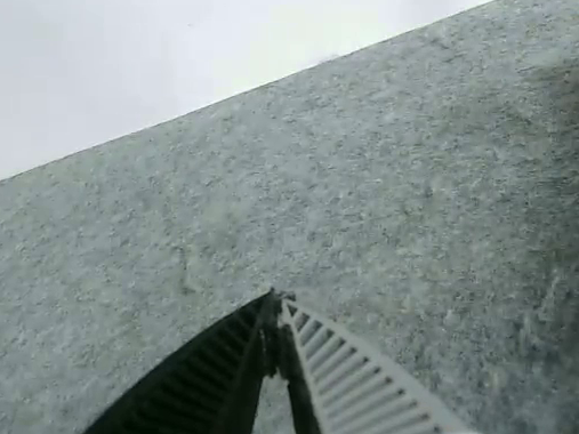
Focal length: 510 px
- Looking at this photo, what's the depth of the spot at x=266, y=128? Answer in cm. Leave out the unit.
= 36.3
- Who's closer to the camera, the spot at x=568, y=139 or the spot at x=522, y=235?
= spot at x=522, y=235
- depth of the spot at x=575, y=276
Answer in cm. Leave out the unit.
= 20.5
